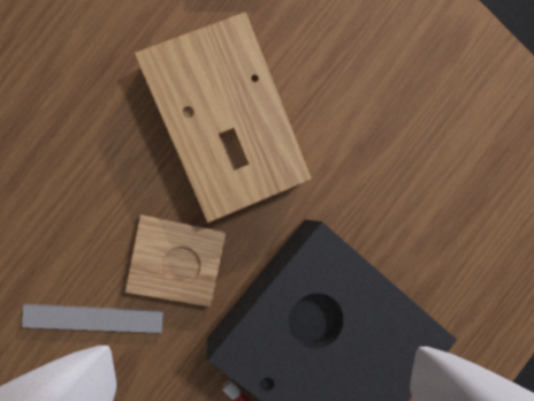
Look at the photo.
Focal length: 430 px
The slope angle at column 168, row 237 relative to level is 0 degrees.
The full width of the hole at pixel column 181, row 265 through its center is 1.1 inches.
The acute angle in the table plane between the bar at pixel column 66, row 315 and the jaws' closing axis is 4 degrees.
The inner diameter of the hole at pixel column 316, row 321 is 1.5 inches.
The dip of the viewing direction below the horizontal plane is 82 degrees.
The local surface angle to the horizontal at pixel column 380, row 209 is 0 degrees.
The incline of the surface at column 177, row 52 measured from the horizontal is 0 degrees.
